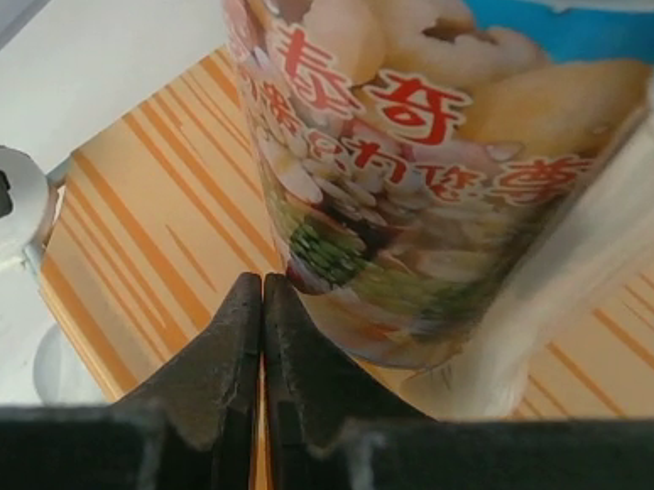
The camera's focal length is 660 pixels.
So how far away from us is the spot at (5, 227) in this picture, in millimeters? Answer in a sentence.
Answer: In camera coordinates, the spot at (5, 227) has a depth of 171 millimeters.
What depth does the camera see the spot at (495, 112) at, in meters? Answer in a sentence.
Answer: The spot at (495, 112) appears at a camera distance of 0.071 meters.
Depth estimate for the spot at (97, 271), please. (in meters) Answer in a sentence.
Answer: Relative to the camera, the spot at (97, 271) sits at a depth of 0.173 meters.
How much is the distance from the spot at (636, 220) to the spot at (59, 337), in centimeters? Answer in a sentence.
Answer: The spot at (636, 220) and the spot at (59, 337) are 35.6 centimeters apart.
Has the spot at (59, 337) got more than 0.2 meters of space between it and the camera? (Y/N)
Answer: Y
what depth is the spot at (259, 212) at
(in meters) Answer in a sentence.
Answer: Looking through the camera, the spot at (259, 212) is about 0.178 meters away.
